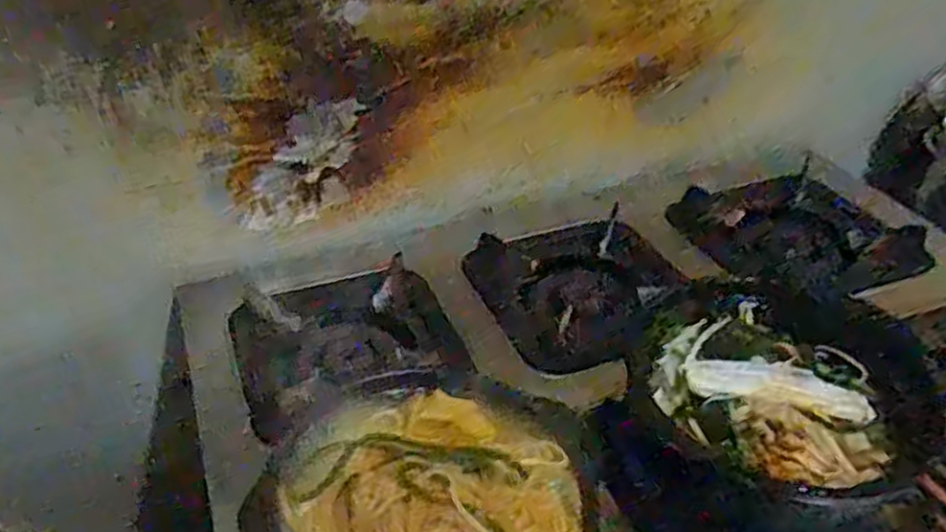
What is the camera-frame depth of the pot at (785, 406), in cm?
48.4
